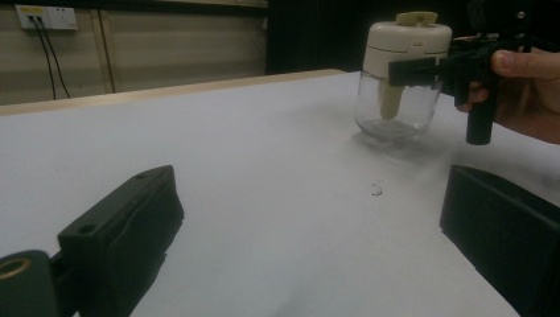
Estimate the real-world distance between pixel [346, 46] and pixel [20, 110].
Close to 1.122 m.

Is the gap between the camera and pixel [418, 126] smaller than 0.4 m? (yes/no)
yes

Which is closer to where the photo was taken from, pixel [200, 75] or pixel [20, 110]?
Pixel [20, 110], it seems.

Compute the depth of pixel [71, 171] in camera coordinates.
About 0.239 m.

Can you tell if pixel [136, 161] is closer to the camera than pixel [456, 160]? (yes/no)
yes

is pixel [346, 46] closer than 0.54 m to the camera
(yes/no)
no

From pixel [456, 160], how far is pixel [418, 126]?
That's roughly 0.076 m.

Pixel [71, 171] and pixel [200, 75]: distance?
Roughly 1.498 m.

